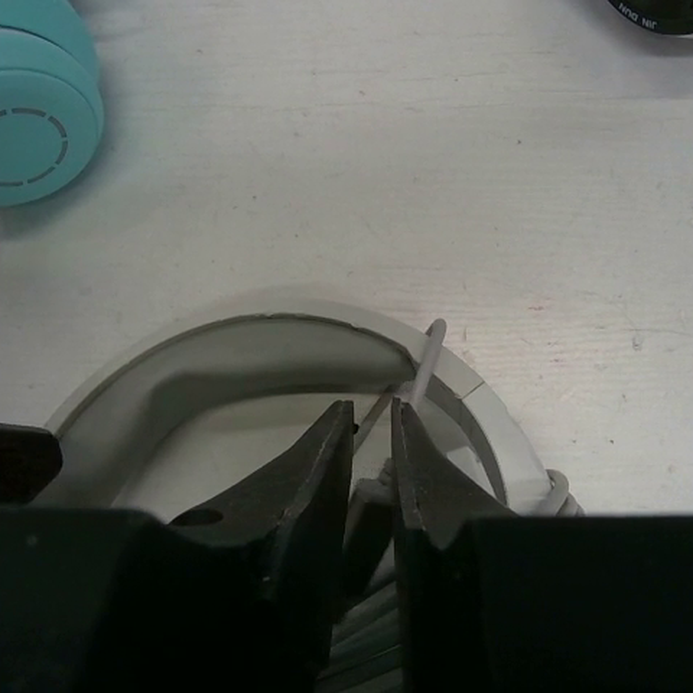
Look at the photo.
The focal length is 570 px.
(1) whats the distance gripper tips -> the headphones at (16, 101)
Solution: Close to 15.4 cm.
